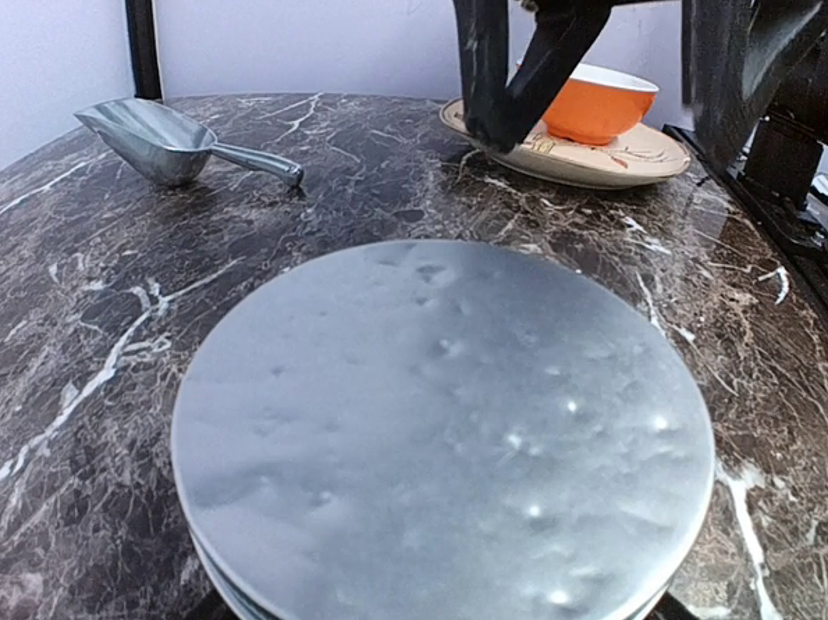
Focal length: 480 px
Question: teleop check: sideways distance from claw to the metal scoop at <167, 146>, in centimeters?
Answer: Just about 16.0 cm left.

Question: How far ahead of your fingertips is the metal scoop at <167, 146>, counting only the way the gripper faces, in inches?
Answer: Looks like 8.2 in.

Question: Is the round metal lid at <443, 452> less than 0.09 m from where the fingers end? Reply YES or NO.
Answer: YES

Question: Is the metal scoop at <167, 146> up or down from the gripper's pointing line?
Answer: Go up.

